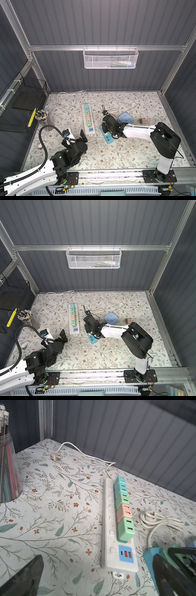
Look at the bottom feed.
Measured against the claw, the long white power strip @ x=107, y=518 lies right.
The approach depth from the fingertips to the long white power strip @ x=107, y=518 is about 18.6 centimeters.
